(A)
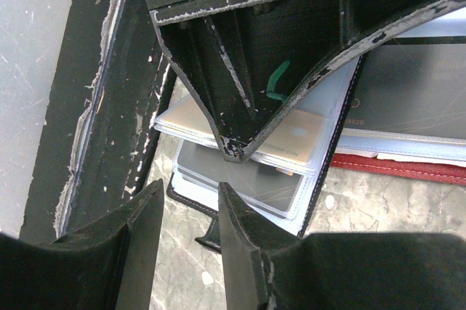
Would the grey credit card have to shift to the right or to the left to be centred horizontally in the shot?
Left.
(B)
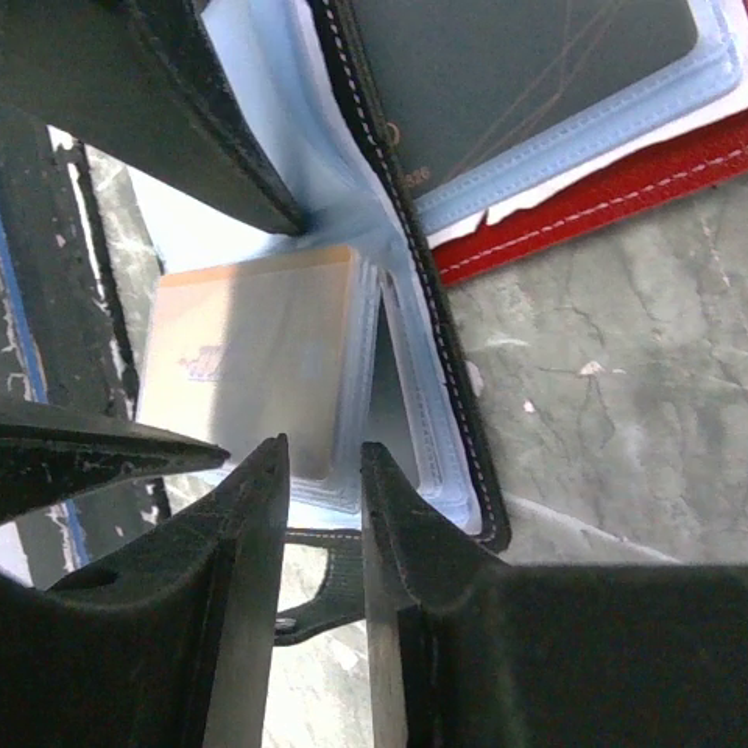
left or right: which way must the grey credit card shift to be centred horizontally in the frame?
Left.
